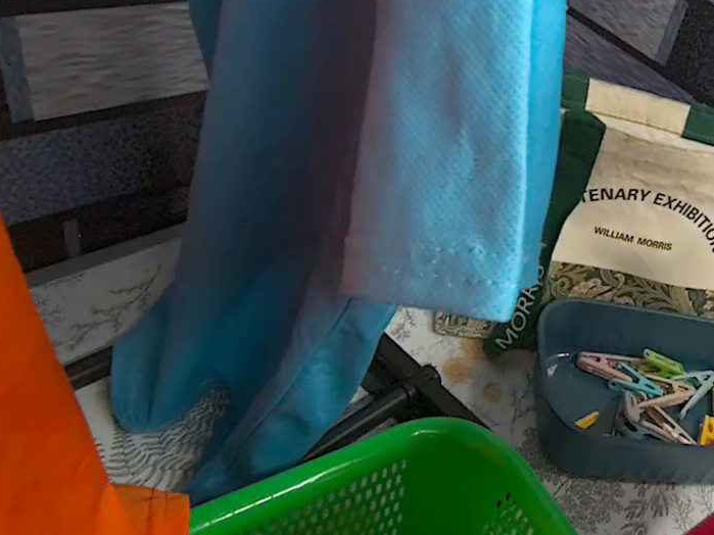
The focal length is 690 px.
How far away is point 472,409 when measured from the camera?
616 mm

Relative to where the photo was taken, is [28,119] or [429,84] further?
[28,119]

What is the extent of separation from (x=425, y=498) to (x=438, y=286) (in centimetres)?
35.4

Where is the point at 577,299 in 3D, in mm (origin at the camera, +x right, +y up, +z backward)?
(206, -28, -628)

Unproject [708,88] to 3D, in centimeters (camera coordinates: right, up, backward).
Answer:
(41.2, 20.5, -74.6)

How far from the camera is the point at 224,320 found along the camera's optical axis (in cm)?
50.3

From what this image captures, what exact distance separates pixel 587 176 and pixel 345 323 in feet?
0.926

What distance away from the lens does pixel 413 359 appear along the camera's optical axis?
23.79 inches

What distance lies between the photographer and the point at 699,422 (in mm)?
612

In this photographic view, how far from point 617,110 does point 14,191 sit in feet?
1.747

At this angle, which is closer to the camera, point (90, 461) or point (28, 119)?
point (90, 461)

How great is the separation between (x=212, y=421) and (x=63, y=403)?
0.826ft

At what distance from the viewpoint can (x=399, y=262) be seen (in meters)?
0.181

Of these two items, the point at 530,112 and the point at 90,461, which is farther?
the point at 90,461

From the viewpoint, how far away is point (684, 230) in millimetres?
586

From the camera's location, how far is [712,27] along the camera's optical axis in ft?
2.363

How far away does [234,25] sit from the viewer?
36.2 centimetres
